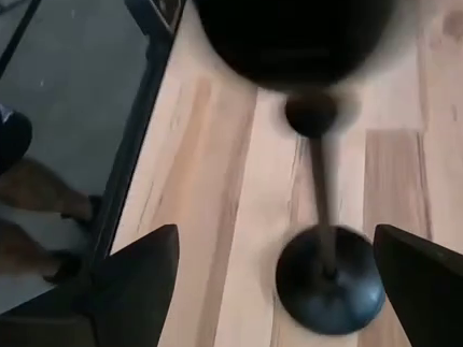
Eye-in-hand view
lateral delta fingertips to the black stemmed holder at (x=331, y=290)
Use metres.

Roughly 0.039 metres to the right.

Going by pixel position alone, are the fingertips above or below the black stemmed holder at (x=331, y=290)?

In the image, the fingertips are above the black stemmed holder at (x=331, y=290).

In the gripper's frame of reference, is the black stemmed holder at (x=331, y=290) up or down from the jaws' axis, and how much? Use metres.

Shift 0.087 metres down.

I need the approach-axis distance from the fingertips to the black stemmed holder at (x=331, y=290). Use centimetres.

8.4 centimetres ahead.

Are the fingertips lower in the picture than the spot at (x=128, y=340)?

No.

